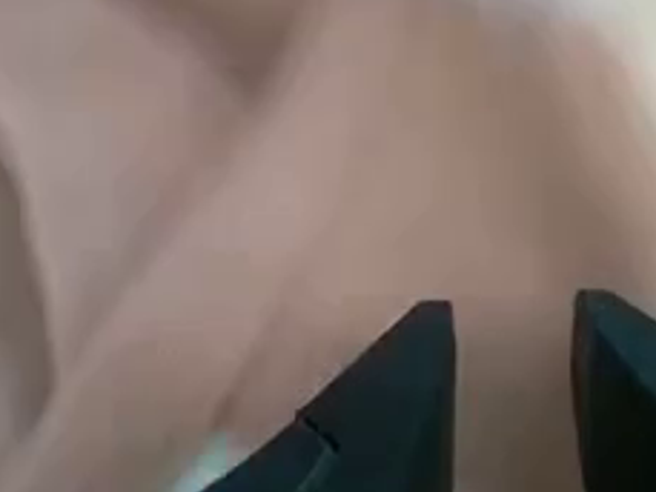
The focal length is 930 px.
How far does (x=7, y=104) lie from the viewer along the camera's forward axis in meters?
0.187

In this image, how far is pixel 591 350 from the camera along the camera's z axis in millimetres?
97

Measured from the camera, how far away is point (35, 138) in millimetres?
184

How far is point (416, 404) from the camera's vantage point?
0.252ft

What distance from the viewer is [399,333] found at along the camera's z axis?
0.306 feet

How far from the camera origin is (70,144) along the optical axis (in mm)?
183

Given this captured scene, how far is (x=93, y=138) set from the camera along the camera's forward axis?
183 mm

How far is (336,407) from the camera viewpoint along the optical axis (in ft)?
0.252
